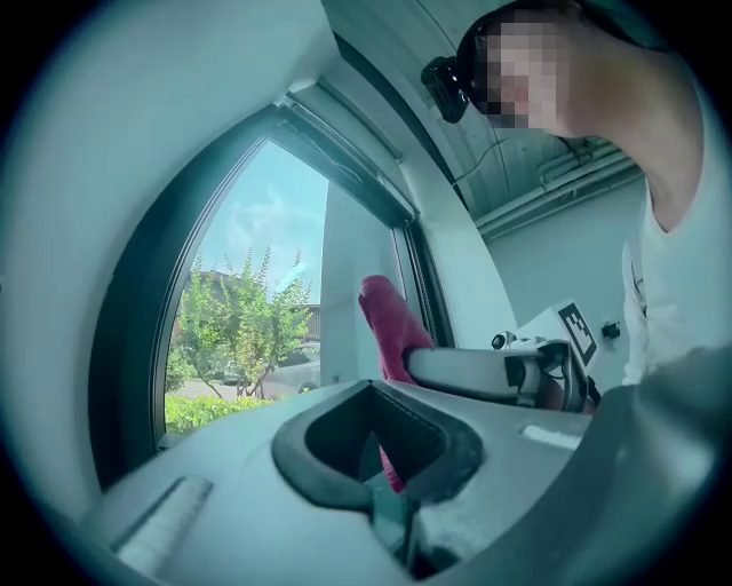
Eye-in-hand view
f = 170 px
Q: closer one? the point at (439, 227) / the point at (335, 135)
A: the point at (335, 135)
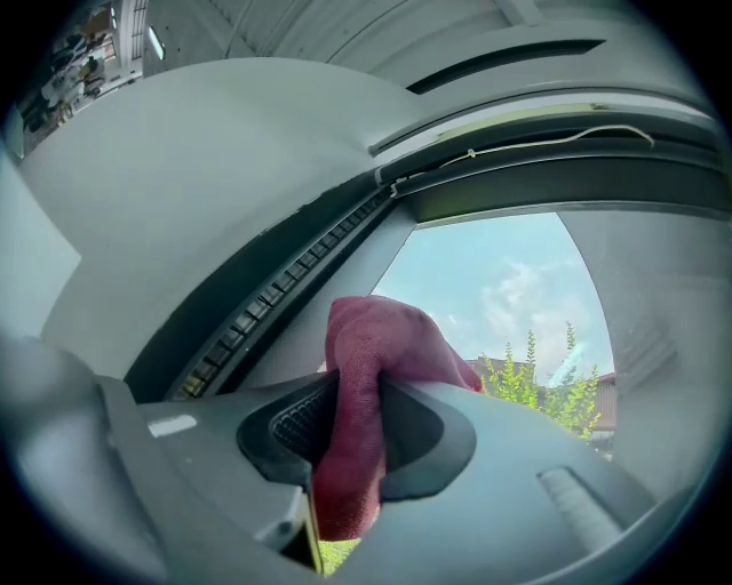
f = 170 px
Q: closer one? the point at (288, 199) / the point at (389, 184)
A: the point at (288, 199)
